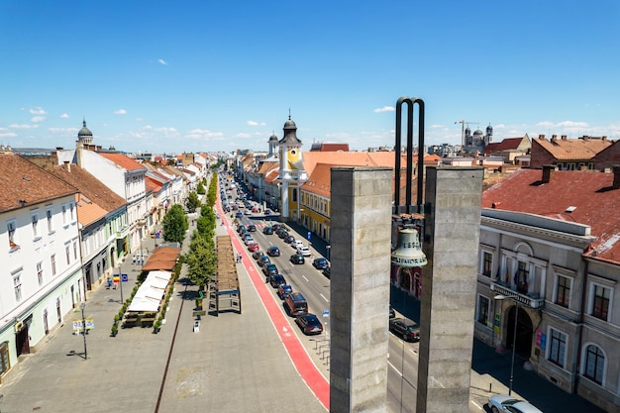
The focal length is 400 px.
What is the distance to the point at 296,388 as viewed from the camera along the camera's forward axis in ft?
77.5

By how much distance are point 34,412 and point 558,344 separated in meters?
29.9

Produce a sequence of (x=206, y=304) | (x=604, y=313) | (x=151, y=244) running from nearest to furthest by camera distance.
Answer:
(x=604, y=313) → (x=206, y=304) → (x=151, y=244)

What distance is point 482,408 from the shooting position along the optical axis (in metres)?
21.8

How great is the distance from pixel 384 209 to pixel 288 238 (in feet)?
183

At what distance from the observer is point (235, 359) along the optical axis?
27.2m

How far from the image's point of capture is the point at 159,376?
24938 mm

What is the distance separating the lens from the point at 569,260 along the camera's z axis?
909 inches

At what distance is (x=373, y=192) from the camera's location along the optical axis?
422 inches

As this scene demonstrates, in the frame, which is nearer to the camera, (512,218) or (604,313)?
(604,313)

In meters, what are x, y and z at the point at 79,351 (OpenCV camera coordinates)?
(-16.33, 10.26, 28.41)

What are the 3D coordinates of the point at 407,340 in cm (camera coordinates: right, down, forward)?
(723, 991, 2967)

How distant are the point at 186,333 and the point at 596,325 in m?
27.3

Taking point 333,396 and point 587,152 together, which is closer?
point 333,396

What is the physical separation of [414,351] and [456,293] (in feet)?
64.2

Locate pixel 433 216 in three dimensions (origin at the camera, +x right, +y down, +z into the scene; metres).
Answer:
(3.35, 0.27, 10.87)

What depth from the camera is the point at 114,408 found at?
21625 millimetres

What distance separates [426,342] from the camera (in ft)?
36.5

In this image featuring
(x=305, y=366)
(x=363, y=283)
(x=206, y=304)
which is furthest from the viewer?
(x=206, y=304)

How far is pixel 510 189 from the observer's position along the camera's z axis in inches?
1298

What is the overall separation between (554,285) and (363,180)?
19822 millimetres

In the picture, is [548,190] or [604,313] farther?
[548,190]

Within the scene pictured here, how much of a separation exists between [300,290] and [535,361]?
22117 mm
